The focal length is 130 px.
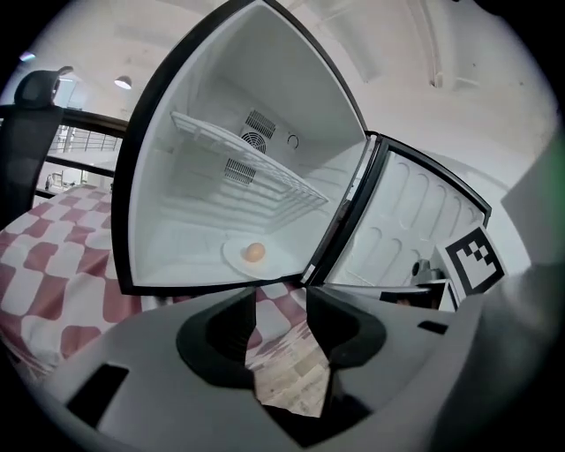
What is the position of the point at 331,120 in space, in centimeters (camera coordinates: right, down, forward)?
(12.1, -25.5, 26.5)

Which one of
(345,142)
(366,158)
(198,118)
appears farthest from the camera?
(345,142)

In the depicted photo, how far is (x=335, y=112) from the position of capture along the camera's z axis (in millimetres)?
233

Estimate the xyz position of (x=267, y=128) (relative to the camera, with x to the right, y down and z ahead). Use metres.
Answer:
(-0.041, -0.270, 0.325)

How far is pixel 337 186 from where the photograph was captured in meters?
0.327

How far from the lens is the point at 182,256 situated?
202 millimetres

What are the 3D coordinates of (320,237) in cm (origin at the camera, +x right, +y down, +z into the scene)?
(10.4, 3.3, 34.4)

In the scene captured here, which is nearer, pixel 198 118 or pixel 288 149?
pixel 198 118

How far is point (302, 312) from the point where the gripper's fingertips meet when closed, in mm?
232

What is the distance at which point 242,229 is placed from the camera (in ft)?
1.388

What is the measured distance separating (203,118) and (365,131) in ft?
1.281

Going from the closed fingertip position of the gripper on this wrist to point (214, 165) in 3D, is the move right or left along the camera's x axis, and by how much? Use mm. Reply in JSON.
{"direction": "left", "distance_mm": 175}

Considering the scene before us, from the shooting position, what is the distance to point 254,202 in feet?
1.355

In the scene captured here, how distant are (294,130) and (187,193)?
361 millimetres

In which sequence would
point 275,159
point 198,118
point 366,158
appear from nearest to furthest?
point 198,118, point 366,158, point 275,159

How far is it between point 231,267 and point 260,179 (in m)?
0.268

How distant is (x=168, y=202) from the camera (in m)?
0.261

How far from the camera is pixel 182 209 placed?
0.289 metres

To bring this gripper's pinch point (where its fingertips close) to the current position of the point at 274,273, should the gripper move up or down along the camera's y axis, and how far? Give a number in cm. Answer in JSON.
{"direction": "down", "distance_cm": 5.9}

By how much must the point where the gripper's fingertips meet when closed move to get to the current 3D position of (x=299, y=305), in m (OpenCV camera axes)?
(0.036, 0.146, 0.189)

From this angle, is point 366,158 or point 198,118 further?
point 366,158

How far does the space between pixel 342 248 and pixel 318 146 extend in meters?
0.314

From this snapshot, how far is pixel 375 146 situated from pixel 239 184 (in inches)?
14.82

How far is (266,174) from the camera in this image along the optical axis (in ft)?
1.290

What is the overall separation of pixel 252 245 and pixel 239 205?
15.7cm

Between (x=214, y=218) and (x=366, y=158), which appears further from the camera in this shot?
(x=214, y=218)

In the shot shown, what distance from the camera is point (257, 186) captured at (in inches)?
15.52
